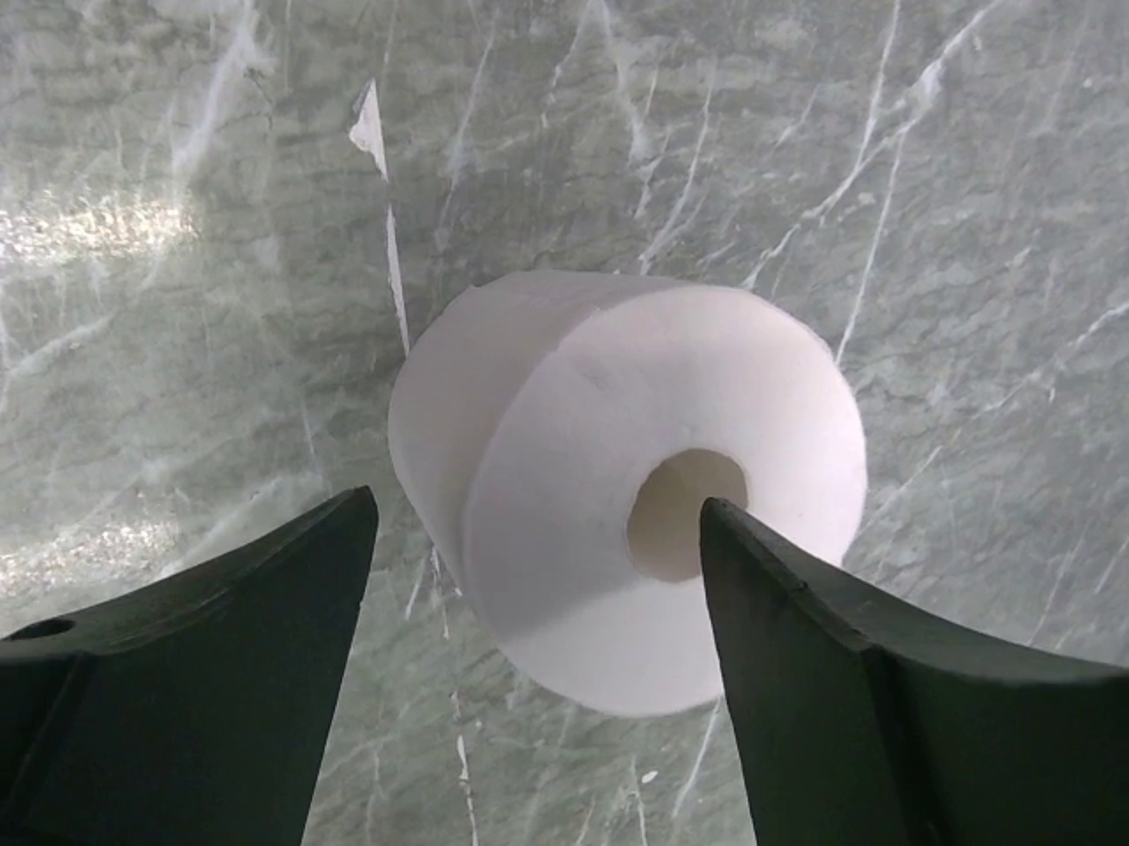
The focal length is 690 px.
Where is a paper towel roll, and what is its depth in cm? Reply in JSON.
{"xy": [570, 413], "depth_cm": 14.7}
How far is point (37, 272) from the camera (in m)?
0.188
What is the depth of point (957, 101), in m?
0.296
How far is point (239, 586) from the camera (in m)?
0.091
